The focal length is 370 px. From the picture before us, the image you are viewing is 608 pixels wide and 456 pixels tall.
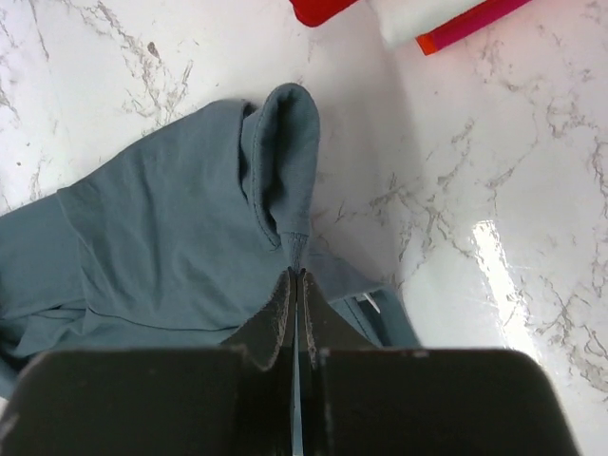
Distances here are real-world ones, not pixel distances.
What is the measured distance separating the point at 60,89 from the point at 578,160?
396 millimetres

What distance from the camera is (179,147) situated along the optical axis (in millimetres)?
274

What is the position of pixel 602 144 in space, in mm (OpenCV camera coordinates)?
(156, -44, 190)

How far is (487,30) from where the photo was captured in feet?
0.675

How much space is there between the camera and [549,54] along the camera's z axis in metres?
0.196

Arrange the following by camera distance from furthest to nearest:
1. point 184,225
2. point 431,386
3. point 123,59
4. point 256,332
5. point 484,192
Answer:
point 123,59
point 184,225
point 484,192
point 256,332
point 431,386

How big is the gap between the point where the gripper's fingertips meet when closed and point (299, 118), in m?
0.090

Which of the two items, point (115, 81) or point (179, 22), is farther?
point (115, 81)

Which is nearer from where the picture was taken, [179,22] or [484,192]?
[484,192]

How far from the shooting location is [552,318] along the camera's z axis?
0.666 ft

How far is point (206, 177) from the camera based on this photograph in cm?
26.1

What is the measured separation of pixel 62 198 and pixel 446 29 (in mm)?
310

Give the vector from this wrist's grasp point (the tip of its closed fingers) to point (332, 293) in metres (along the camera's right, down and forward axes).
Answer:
(0.020, 0.017, 0.069)

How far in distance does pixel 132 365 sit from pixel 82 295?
334 mm

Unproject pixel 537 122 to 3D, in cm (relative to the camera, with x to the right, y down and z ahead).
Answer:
(12.8, -5.8, 20.0)

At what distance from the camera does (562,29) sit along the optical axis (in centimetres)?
19.3

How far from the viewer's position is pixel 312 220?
0.820ft

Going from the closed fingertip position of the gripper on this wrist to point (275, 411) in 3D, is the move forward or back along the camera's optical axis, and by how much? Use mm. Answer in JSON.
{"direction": "back", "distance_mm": 96}

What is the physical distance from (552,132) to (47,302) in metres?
0.405

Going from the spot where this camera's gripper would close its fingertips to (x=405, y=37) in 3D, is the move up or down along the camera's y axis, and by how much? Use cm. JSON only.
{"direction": "up", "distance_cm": 9.7}

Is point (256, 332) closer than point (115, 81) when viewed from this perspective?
Yes

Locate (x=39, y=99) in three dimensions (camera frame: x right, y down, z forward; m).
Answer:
(-0.242, -0.120, 0.338)

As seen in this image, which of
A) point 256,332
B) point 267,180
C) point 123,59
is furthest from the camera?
point 123,59

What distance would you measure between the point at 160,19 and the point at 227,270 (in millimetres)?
202

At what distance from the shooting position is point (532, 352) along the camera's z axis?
0.207 metres

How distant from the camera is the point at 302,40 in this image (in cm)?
24.5

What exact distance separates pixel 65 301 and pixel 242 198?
0.670ft
